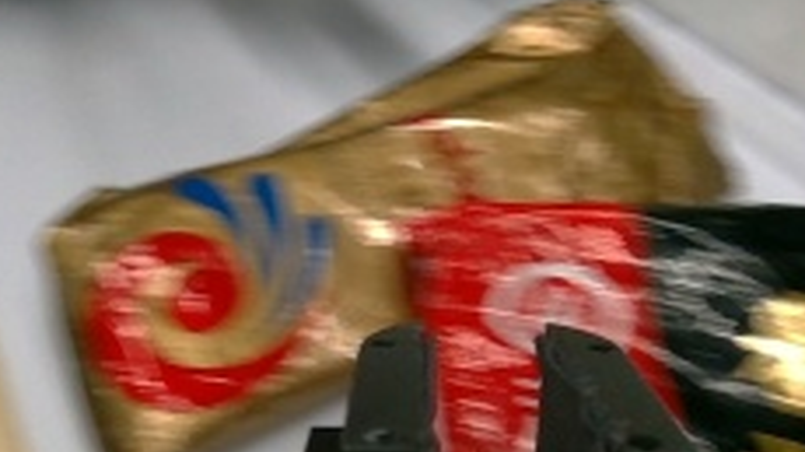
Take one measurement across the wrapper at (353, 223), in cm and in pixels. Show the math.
True size ≈ 17.2 cm
Edges: (84, 370), (653, 60)
Size in the image = sqrt((653 - 84)^2 + (370 - 60)^2) = 648 px
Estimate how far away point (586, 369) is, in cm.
8.9
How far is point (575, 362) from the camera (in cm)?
9.1
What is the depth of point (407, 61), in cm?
26.9
